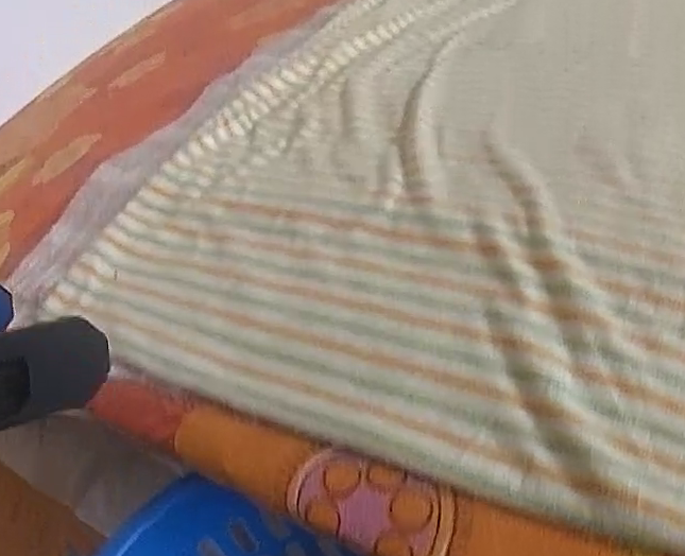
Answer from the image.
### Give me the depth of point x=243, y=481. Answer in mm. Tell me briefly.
Somewhere near 198 mm.

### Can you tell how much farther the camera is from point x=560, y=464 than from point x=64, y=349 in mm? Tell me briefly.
33 mm behind.

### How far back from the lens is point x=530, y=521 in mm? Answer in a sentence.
It's 156 mm away.

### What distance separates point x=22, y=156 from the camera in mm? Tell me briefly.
Around 600 mm.

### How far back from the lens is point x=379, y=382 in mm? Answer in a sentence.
Its depth is about 203 mm.

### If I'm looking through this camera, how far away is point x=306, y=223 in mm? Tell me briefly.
About 278 mm.

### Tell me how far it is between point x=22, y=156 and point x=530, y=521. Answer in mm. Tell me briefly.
Straight line: 613 mm.

